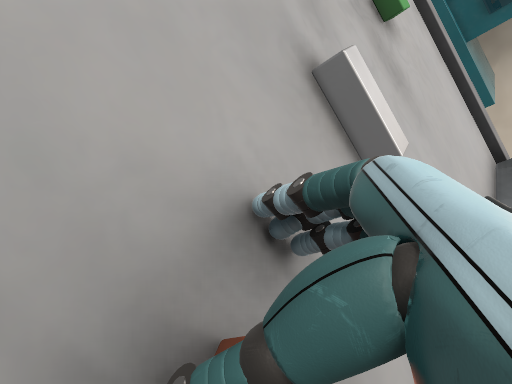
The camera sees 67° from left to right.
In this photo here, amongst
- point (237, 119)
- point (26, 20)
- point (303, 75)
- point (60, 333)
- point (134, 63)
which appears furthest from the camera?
point (303, 75)

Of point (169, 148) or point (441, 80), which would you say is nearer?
point (169, 148)

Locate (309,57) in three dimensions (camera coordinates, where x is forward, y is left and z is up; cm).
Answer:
(30.0, -4.1, 10.4)

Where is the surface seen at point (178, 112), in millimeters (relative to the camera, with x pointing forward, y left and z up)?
(176, 35, 36)

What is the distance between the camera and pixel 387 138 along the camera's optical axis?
286mm

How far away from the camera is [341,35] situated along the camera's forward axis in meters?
0.370

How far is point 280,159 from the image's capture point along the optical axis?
223 mm

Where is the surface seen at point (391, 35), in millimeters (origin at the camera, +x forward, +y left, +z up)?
(512, -179, 206)

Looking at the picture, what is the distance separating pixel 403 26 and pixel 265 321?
60.8 centimetres

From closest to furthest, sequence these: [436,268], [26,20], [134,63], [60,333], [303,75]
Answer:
[436,268] → [60,333] → [26,20] → [134,63] → [303,75]

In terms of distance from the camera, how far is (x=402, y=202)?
9.0 centimetres

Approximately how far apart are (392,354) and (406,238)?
0.078 ft

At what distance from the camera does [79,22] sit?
153 millimetres

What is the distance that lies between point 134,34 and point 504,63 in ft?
11.970

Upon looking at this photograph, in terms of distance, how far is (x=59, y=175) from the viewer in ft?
0.415

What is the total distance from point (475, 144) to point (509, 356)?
0.730m

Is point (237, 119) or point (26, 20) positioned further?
point (237, 119)

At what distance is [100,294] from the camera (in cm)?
12.3

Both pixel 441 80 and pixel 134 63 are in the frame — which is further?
pixel 441 80

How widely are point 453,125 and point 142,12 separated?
55.5 centimetres

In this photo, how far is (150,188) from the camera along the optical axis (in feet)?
0.495

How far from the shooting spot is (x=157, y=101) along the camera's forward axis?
0.169 meters

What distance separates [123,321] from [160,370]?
21 millimetres
